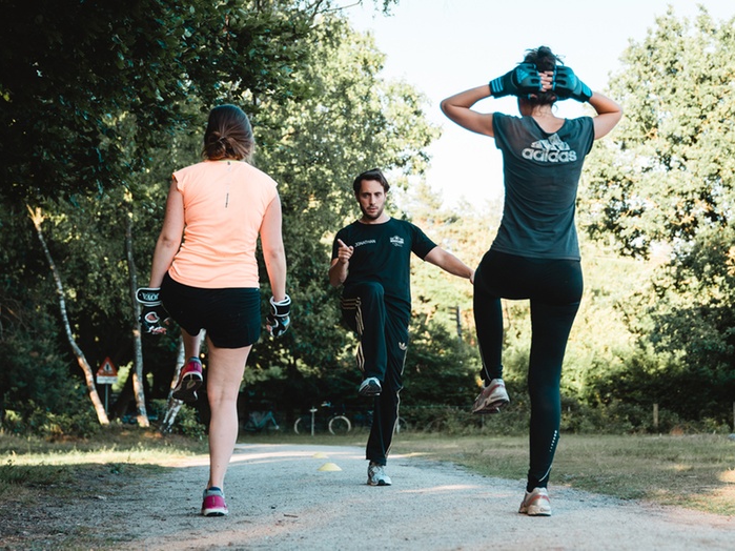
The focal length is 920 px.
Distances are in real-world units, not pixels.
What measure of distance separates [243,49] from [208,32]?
2.80 feet

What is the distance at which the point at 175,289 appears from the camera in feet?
17.9

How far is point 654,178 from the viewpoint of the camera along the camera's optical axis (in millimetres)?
31556

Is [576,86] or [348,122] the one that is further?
[348,122]

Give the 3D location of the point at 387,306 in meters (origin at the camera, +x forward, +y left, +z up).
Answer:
(7.34, -0.16, -0.25)

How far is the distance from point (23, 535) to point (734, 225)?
28.9 metres

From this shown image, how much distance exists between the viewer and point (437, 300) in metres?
54.4

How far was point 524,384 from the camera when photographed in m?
38.3

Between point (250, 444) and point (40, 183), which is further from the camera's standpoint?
point (250, 444)

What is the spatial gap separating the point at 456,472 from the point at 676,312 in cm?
2296

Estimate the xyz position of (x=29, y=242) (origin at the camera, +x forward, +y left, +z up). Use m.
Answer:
(23.98, 8.80, 0.86)

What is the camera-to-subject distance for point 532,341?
549cm

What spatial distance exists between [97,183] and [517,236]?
605cm

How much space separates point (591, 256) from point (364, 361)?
47492 mm

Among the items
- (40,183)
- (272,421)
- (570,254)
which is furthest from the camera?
(272,421)

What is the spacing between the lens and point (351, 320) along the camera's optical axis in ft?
24.5

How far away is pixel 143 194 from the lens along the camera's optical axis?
1115 centimetres

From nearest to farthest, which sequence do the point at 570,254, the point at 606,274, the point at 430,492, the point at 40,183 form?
the point at 570,254 → the point at 430,492 → the point at 40,183 → the point at 606,274

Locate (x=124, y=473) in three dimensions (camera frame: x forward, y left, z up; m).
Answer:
(9.46, 2.49, -2.04)

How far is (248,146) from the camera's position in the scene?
18.9ft

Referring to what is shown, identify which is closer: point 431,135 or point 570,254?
point 570,254

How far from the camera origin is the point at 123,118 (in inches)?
732

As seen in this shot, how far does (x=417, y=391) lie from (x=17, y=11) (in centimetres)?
3558
